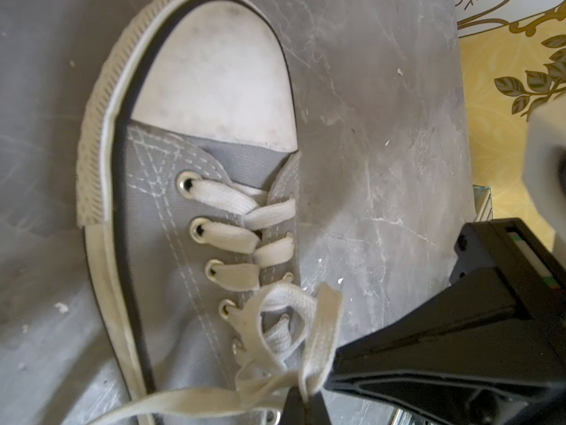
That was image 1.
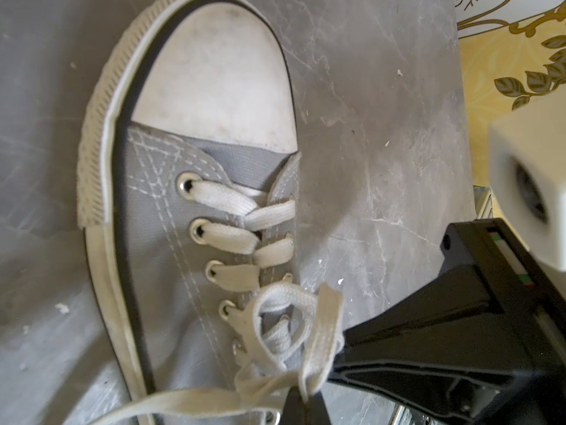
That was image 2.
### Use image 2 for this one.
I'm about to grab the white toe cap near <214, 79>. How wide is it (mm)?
53 millimetres

